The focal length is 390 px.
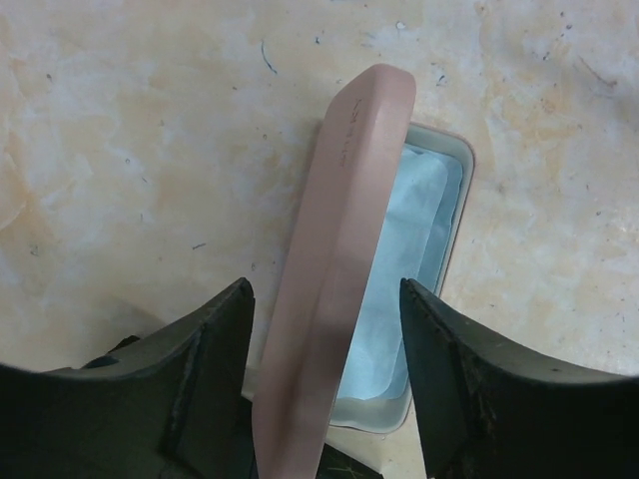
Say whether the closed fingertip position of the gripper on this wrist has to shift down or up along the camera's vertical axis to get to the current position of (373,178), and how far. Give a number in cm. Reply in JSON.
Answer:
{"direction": "up", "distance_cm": 3.9}

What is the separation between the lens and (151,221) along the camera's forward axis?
0.201m

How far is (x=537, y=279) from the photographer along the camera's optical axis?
22.3 centimetres

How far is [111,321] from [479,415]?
194 mm

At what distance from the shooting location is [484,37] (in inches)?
8.19

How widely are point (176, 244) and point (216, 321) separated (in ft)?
0.373

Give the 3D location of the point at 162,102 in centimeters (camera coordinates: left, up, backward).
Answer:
(8.3, 7.0, -19.7)

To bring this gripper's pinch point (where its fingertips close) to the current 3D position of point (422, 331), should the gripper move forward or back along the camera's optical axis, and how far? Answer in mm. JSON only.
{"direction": "back", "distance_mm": 36}

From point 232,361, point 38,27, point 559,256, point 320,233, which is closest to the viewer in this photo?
point 232,361

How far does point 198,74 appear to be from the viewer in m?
0.197

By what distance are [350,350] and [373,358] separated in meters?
0.014

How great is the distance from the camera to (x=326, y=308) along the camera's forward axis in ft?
0.417

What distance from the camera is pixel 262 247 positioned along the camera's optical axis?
0.207 meters

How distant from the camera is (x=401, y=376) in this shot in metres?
0.214

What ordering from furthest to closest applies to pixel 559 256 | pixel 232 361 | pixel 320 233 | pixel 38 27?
pixel 559 256
pixel 38 27
pixel 320 233
pixel 232 361

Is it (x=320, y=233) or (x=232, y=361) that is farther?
(x=320, y=233)

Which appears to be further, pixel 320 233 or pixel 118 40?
pixel 118 40

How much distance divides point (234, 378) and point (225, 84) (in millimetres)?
148

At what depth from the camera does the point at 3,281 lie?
197mm

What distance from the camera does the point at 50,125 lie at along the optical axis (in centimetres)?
19.3

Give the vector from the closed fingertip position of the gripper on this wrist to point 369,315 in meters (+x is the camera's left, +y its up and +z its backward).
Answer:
(-0.023, -0.022, -0.061)

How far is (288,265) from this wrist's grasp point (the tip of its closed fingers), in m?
0.039

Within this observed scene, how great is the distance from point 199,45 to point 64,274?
13.7 cm

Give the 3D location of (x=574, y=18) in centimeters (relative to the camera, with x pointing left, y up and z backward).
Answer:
(-13.7, 12.2, -21.1)

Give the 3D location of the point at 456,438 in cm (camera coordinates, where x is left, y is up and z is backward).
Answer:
(-2.8, -4.3, -8.3)

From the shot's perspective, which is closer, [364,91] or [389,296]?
[364,91]

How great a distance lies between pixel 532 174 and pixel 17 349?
0.960 ft
